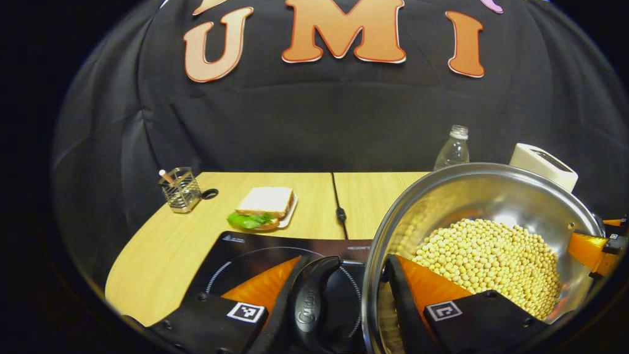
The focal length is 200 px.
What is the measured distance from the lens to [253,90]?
564 mm

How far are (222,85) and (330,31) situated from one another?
0.402m

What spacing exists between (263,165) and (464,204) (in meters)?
0.659

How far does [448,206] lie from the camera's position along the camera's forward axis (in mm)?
172

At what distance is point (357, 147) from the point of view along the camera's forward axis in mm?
611

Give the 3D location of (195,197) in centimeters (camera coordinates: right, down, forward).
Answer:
(-34.3, 6.7, 49.0)

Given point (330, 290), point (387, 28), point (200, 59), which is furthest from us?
point (200, 59)

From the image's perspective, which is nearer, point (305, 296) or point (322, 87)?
point (305, 296)

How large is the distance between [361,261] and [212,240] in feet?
1.016

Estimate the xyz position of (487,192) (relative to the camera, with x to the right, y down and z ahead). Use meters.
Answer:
(0.195, 0.022, 0.160)

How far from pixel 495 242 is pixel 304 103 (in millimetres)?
593

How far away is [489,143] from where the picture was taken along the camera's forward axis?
0.452 meters

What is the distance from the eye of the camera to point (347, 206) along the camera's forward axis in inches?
18.00

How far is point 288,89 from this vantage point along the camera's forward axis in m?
0.546

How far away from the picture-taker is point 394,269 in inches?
4.16

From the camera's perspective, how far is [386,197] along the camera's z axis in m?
0.473

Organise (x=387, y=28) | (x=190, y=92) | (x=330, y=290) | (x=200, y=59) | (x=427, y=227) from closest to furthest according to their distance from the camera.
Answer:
(x=427, y=227), (x=330, y=290), (x=387, y=28), (x=200, y=59), (x=190, y=92)

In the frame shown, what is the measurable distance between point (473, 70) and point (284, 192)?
0.686m

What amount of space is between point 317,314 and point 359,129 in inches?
22.66

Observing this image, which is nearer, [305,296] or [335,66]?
[305,296]

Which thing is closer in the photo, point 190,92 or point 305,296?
point 305,296

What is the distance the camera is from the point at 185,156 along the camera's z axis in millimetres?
744

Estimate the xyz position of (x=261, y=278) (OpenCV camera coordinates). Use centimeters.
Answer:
(-3.6, 7.3, 10.8)
